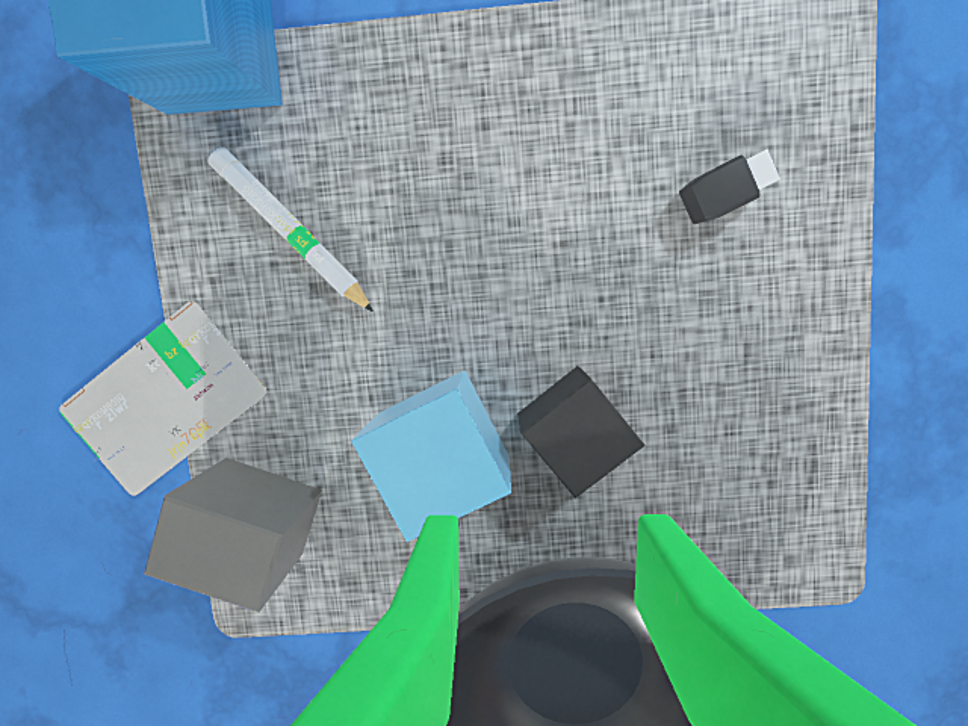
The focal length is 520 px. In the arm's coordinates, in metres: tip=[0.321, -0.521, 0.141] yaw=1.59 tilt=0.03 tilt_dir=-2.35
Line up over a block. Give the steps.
Block: at (578, 431)
Where the gripper would land: (518, 399)
Offset right in the picture: about 0.022 m
Offset up in the picture: about -0.005 m
Picture right, in the arm's axes = (cos(yaw), sin(yaw)) = (cos(1.59), sin(1.59)) = (-0.019, 1.000)
Picture up, in the arm's axes = (-sin(yaw), cos(yaw)) = (-1.000, -0.019)
Move = offset right * picture right + offset up * picture up = 0.022 * (-0.019, 1.000) + (-0.005) * (-1.000, -0.019) = (0.005, 0.022) m
New position = tip + move = (0.321, -0.521) + (0.005, 0.022) = (0.326, -0.499) m
Length of the move = sqrt(0.005^2 + 0.022^2) = 0.023 m
Lined up before the move (within 0.02 m)? 0.023 >= 0.02, so no
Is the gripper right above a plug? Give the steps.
Plug: at (728, 186)
Where the gripper would land: (518, 399)
Offset right in the picture: about 0.082 m
Offset up in the picture: about 0.090 m
Picture right, in the arm's axes = (cos(yaw), sin(yaw)) = (cos(1.59), sin(1.59)) = (-0.019, 1.000)
Picture up, in the arm's axes = (-sin(yaw), cos(yaw)) = (-1.000, -0.019)
Move = offset right * picture right + offset up * picture up = 0.082 * (-0.019, 1.000) + 0.090 * (-1.000, -0.019) = (-0.092, 0.080) m
New position = tip + move = (0.321, -0.521) + (-0.092, 0.080) = (0.229, -0.441) m
Length of the move = sqrt((-0.092)^2 + 0.080^2) = 0.122 m
Lined up (within 0.02 m)? 0.122 >= 0.02, so no
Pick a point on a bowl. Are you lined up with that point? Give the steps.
Bowl: at (560, 652)
Where the gripper would land: (518, 399)
Offset right in the picture: about 0.021 m
Offset up in the picture: about -0.122 m
Picture right, in the arm's axes = (cos(yaw), sin(yaw)) = (cos(1.59), sin(1.59)) = (-0.019, 1.000)
Picture up, in the arm's axes = (-sin(yaw), cos(yaw)) = (-1.000, -0.019)
Move = offset right * picture right + offset up * picture up = 0.021 * (-0.019, 1.000) + (-0.122) * (-1.000, -0.019) = (0.122, 0.023) m
New position = tip + move = (0.321, -0.521) + (0.122, 0.023) = (0.443, -0.498) m
Length of the move = sqrt(0.122^2 + 0.023^2) = 0.124 m
Lined up (within 0.02 m)? 0.124 >= 0.02, so no
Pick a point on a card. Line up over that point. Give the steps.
Card: at (164, 398)
Where the gripper would land: (518, 399)
Offset right in the picture: about -0.164 m
Offset up in the picture: about 0.000 m
Picture right, in the arm's axes = (cos(yaw), sin(yaw)) = (cos(1.59), sin(1.59)) = (-0.019, 1.000)
Picture up, in the arm's axes = (-sin(yaw), cos(yaw)) = (-1.000, -0.019)
Move = offset right * picture right + offset up * picture up = -0.164 * (-0.019, 1.000) + 0.000 * (-1.000, -0.019) = (0.003, -0.164) m
New position = tip + move = (0.321, -0.521) + (0.003, -0.164) = (0.324, -0.685) m
Length of the move = sqrt(0.003^2 + (-0.164)^2) = 0.164 m
Lined up before the move (within 0.02 m)? 0.164 >= 0.02, so no
